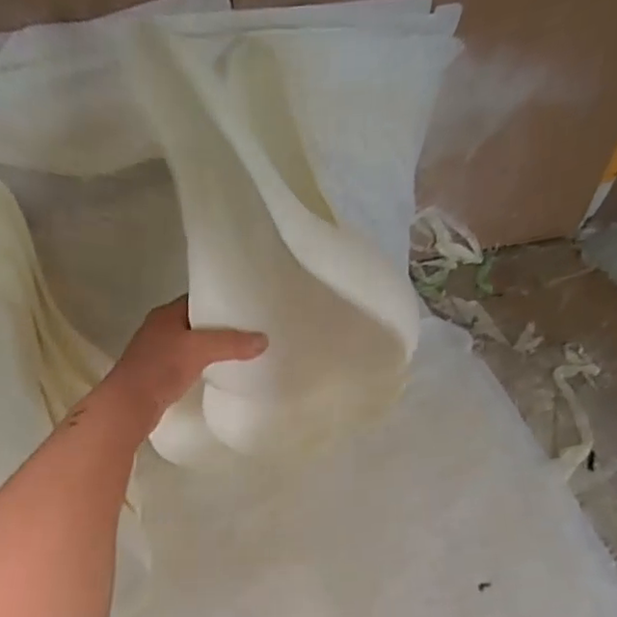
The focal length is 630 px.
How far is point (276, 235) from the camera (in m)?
0.384
